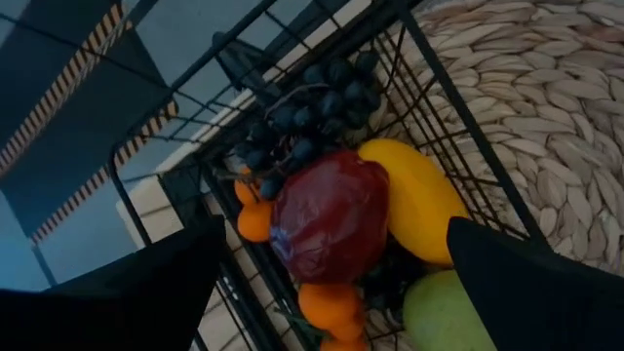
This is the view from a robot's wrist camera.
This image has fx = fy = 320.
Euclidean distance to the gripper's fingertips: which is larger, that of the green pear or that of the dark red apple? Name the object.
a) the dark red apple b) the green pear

b)

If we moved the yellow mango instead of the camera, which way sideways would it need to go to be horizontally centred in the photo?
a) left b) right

a)

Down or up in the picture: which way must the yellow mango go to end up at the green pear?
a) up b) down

b)

